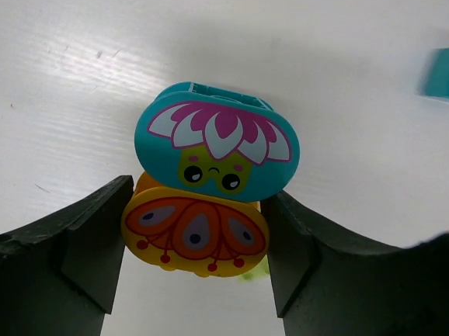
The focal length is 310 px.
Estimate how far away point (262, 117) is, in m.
0.105
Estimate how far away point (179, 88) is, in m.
0.153
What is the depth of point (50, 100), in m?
0.193
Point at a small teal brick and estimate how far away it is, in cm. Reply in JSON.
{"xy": [440, 84], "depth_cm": 19.7}
